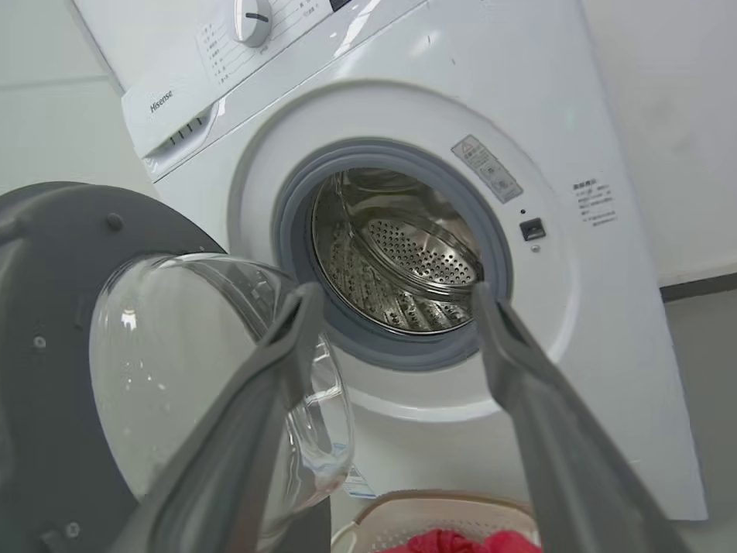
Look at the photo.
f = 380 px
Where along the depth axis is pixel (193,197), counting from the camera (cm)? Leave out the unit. 56.4
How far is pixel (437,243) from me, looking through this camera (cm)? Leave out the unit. 86.9
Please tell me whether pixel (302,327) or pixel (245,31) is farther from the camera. pixel (245,31)
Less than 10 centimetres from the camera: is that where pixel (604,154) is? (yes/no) No
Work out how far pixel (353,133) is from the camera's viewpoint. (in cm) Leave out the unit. 43.5
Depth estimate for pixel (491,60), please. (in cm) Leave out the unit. 32.7
